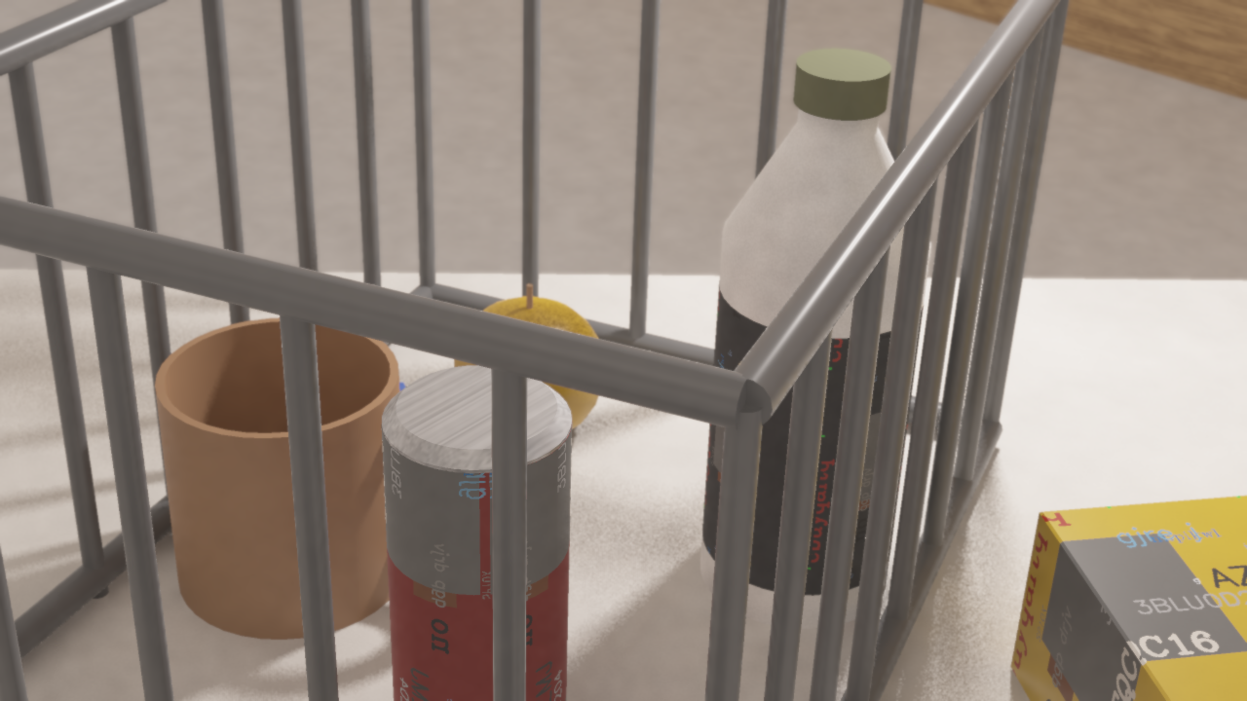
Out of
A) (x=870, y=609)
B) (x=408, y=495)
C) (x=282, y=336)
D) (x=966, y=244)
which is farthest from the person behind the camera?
(x=966, y=244)

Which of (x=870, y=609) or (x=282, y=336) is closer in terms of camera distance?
(x=282, y=336)

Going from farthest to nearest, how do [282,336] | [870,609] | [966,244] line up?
[966,244] > [870,609] > [282,336]

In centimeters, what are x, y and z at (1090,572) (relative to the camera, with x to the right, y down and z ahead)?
(14.5, 6.9, 53.2)

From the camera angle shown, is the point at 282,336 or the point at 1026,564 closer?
the point at 282,336

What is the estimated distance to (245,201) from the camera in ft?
7.942

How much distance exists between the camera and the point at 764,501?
1.925 feet

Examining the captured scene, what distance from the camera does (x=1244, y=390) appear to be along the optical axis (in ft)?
2.513

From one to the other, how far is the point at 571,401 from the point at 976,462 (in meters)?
0.164

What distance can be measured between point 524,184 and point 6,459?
24.4 centimetres

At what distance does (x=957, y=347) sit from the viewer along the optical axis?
0.592 metres

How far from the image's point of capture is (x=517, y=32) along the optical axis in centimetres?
308.3

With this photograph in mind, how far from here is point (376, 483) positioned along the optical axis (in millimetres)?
586

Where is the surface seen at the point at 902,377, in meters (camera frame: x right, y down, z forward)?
(0.081, 0.008, 0.494)

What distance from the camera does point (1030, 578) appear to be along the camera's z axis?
22.50 inches

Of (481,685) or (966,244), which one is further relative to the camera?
(966,244)

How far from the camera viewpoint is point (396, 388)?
586mm

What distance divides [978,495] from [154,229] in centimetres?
33.4

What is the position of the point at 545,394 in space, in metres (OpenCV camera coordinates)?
(-0.022, 0.013, 0.483)

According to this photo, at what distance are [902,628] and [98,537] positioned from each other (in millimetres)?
282

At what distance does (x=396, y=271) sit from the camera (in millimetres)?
2247

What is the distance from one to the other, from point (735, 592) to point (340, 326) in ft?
0.339

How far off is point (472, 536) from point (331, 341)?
0.586 ft
